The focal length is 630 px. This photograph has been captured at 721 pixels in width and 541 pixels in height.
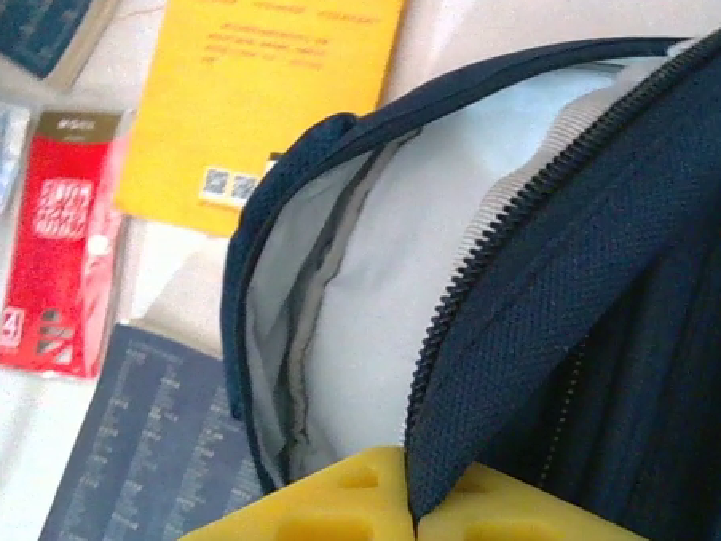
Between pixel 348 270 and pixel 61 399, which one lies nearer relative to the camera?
pixel 348 270

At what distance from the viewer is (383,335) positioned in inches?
12.52

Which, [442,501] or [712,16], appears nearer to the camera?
[442,501]

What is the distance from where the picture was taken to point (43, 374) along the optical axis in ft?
1.31

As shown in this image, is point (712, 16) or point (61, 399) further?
point (61, 399)

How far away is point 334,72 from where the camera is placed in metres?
0.34

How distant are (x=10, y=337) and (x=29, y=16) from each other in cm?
20.4

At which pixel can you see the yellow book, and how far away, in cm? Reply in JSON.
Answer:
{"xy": [278, 34], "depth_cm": 35.6}

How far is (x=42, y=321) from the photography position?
1.299 feet

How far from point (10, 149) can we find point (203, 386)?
0.680 feet

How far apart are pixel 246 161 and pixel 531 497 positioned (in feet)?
1.00

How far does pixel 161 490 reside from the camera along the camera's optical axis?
35.8cm

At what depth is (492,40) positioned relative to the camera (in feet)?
1.10

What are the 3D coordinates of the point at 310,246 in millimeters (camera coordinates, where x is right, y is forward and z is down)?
(-25, 319, -12)

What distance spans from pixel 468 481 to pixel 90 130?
0.39 metres

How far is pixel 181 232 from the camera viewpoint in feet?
1.25

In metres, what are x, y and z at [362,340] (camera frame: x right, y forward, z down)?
(0.002, 0.321, 0.036)

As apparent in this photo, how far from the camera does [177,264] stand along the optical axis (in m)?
0.38
